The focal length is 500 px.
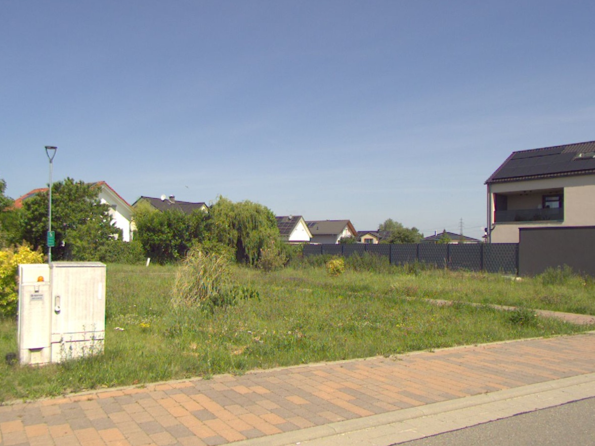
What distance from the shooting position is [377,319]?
27.9ft

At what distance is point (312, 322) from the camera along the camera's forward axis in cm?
838

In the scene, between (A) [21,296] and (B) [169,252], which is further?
(B) [169,252]

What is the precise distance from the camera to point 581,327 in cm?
952

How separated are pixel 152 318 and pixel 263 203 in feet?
141

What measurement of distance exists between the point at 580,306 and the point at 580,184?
26275 mm

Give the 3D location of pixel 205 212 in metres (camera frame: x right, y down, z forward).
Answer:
(-8.47, -0.93, 44.84)

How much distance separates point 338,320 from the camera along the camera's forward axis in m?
8.73

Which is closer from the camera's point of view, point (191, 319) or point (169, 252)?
point (191, 319)

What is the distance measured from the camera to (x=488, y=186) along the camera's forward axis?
1569 inches

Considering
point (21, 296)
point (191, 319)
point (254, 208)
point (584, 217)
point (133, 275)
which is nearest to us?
point (21, 296)

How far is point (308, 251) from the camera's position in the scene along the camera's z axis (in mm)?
47003

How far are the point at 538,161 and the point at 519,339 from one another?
34.1 m

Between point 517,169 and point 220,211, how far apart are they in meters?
25.2

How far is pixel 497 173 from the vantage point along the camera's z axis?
3967 centimetres

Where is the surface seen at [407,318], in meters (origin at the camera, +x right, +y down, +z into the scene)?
(1.97, 1.69, 9.45)

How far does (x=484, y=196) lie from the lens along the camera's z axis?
39988 millimetres

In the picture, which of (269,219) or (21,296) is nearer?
(21,296)

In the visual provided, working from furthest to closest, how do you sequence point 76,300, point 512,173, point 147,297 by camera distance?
point 512,173 → point 147,297 → point 76,300

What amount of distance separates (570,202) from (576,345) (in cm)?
3170

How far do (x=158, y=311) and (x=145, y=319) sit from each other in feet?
1.32

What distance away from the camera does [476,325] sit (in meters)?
8.70

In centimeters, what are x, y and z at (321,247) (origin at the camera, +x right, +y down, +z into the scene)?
(203, 209, 4546)
